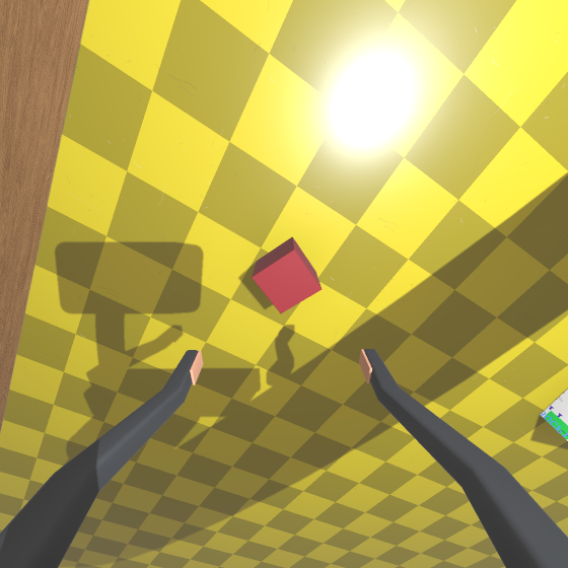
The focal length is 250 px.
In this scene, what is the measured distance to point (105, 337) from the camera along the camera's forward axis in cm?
24.7

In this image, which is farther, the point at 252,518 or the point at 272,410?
the point at 252,518

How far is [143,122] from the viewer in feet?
0.566

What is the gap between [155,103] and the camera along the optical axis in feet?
0.552

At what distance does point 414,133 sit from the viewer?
0.176m

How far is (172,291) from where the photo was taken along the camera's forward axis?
22.6cm

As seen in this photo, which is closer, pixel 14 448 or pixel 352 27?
pixel 352 27

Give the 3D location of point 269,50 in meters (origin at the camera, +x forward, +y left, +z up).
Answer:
(0.157, 0.009, 0.148)

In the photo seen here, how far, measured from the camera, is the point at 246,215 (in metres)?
0.199

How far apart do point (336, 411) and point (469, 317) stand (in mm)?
174

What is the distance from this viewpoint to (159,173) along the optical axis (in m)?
0.186

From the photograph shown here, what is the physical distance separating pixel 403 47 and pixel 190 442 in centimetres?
43.1

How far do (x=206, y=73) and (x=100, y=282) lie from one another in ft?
0.615

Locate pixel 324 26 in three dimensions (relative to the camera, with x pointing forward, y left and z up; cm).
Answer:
(15.3, -2.5, 15.8)

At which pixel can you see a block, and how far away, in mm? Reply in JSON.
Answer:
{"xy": [286, 276], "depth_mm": 180}

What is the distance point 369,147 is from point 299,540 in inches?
23.01

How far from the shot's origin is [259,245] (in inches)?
8.24
